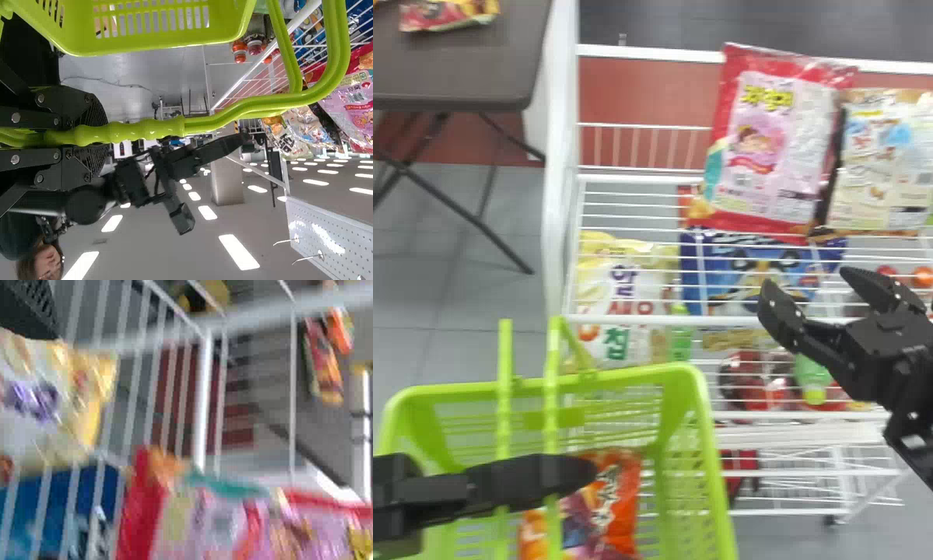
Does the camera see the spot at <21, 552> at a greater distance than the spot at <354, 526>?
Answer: Yes.
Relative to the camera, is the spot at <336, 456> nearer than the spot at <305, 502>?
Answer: No.
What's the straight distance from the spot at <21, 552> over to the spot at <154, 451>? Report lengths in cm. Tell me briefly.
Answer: Looks like 15.1 cm.
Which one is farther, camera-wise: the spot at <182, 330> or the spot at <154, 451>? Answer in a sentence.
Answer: That's the spot at <182, 330>.
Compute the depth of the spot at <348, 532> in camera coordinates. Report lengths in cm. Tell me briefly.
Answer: Somewhere near 37.3 cm.
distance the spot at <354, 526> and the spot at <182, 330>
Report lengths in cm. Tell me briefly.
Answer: 28.1 cm
